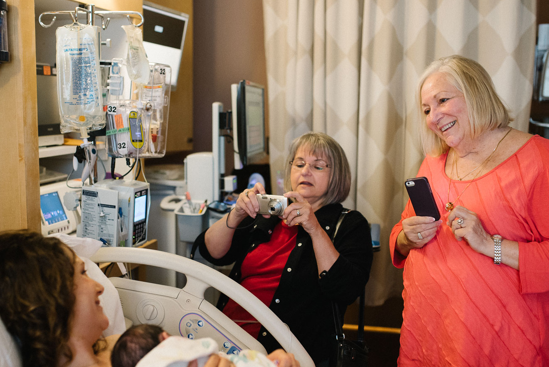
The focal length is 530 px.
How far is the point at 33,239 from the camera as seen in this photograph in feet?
4.06

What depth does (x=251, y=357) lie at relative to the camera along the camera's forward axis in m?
1.20

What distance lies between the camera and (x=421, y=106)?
1712 millimetres

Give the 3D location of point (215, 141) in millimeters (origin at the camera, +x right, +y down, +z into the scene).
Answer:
(-297, -209, 2648)

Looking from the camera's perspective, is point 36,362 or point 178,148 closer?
point 36,362

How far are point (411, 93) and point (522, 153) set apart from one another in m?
1.45

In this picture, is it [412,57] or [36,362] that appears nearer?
[36,362]

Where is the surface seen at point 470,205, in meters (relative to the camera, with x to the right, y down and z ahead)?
(0.57, 0.06, 1.56)

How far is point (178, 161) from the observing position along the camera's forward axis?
385 cm

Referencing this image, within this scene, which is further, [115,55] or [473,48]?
[473,48]

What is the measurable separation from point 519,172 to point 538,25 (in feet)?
6.12

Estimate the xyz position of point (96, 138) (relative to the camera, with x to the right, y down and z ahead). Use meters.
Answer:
(-0.79, -0.20, 2.32)

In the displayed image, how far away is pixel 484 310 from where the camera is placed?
1523 mm

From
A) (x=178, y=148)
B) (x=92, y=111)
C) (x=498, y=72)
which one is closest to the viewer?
(x=92, y=111)

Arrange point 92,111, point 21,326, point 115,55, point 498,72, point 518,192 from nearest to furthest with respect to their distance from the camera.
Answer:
1. point 21,326
2. point 518,192
3. point 92,111
4. point 115,55
5. point 498,72

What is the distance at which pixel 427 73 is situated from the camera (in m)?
1.69

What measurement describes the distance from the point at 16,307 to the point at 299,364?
780mm

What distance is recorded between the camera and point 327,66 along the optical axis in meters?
2.97

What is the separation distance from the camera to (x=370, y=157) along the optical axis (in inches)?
117

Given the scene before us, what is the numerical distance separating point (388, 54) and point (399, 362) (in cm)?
173

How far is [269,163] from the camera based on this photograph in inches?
135

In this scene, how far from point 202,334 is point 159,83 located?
1.01 meters

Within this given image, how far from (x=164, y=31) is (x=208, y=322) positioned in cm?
196
